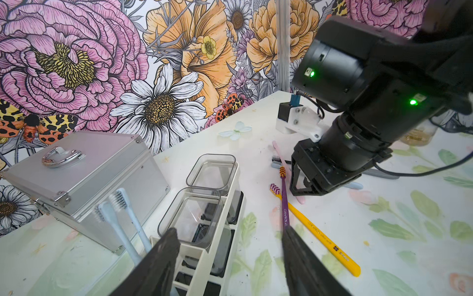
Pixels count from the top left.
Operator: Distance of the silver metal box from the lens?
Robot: ~0.267 m
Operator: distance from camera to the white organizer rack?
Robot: ~0.178 m
